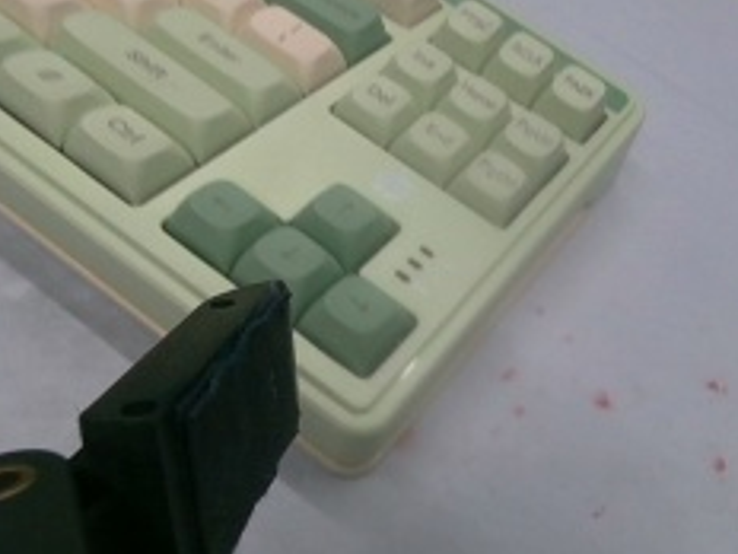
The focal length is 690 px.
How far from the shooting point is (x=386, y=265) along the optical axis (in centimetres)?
16.5

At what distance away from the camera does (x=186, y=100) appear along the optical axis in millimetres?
175

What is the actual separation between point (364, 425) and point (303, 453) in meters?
0.022

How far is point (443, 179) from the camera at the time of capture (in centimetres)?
18.2

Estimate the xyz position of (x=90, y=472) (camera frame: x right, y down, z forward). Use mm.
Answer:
(-26, 19, 70)

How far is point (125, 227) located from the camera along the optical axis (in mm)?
161

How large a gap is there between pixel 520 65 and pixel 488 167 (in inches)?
1.67

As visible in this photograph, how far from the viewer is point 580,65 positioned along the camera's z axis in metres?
0.224

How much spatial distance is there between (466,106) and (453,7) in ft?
0.181

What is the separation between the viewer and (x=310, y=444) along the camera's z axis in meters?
0.152

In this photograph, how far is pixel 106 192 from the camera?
0.165 meters

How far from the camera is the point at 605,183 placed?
0.220 metres

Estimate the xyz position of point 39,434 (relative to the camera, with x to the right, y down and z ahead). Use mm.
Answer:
(-66, 32, 151)

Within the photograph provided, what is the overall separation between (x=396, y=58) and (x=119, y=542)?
0.515 feet

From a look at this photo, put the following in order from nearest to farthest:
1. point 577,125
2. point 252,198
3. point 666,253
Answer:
1. point 252,198
2. point 577,125
3. point 666,253

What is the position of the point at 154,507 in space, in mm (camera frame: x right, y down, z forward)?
(-20, 22, 69)

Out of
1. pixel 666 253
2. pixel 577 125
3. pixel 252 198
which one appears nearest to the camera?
pixel 252 198

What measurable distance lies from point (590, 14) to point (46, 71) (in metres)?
0.235

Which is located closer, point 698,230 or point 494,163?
point 494,163

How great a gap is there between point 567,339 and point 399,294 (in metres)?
0.060

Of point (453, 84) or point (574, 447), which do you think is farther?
point (453, 84)

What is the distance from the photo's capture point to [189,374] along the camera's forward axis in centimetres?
7.5

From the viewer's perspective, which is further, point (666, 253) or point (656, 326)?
point (666, 253)
